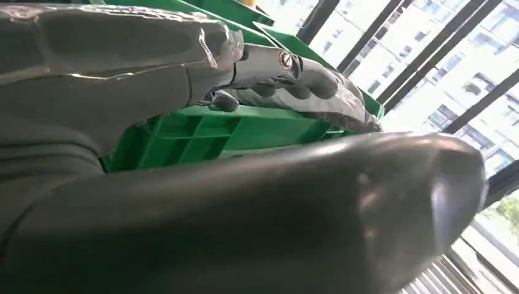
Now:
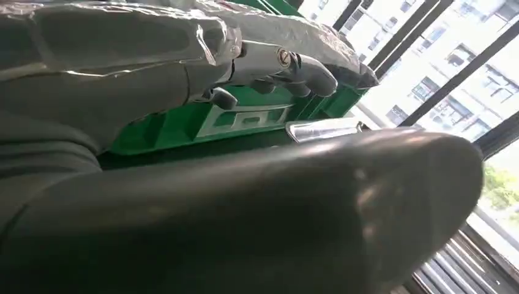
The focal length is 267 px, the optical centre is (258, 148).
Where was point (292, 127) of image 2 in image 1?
hidden
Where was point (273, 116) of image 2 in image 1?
hidden
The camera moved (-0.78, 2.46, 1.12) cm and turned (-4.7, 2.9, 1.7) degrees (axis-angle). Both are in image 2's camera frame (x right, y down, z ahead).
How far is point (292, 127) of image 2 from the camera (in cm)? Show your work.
Same point in image 1: hidden, so can't triangulate
Depth ≈ 24.6 cm
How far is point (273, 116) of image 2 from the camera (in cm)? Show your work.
Same point in image 1: hidden, so can't triangulate
Depth ≈ 37.5 cm
